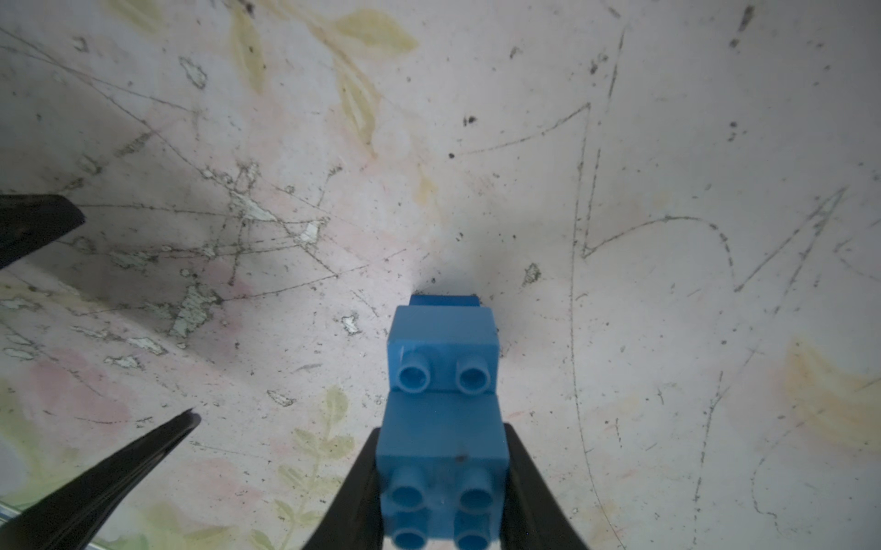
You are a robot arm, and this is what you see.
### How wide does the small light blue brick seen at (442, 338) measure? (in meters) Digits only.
0.031

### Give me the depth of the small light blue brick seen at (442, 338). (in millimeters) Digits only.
85

